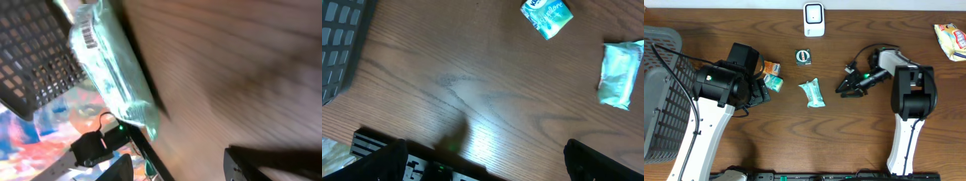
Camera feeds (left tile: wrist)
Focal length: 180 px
### Measure how far the barcode at column 89, row 36 is from the gripper's fingertips.
[A] 3 cm
[B] 5 cm
[C] 10 cm
[C] 10 cm

